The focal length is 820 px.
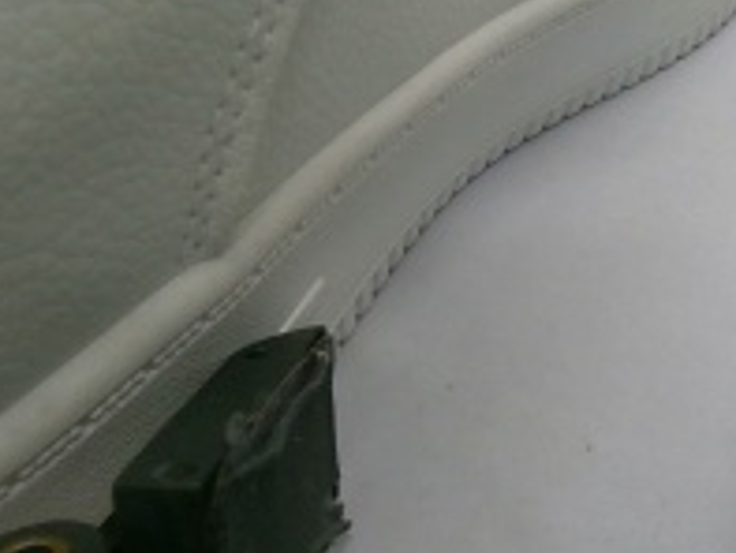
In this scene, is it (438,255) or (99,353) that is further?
(438,255)

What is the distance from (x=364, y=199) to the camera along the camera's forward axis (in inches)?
4.32

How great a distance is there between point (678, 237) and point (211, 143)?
3.19 inches

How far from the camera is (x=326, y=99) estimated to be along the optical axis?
0.318 feet

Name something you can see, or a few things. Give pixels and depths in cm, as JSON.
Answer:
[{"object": "white sneaker", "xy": [106, 166], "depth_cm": 7.4}]

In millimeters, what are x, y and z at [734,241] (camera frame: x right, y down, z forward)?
(60, -6, 126)

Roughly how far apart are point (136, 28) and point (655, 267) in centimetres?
8.6

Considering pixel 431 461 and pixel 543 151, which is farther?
pixel 543 151

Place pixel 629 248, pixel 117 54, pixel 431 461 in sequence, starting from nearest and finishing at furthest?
1. pixel 117 54
2. pixel 431 461
3. pixel 629 248

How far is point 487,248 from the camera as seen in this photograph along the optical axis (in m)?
0.134

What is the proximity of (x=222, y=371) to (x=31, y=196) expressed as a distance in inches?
0.88

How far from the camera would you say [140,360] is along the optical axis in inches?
3.25

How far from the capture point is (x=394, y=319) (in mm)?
127

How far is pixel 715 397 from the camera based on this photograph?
0.107m

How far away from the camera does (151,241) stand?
8.2 centimetres

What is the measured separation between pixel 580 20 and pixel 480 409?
6.7 cm

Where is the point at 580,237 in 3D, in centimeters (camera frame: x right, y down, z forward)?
(3.5, -0.7, 13.2)

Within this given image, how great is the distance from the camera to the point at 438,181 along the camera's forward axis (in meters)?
0.129
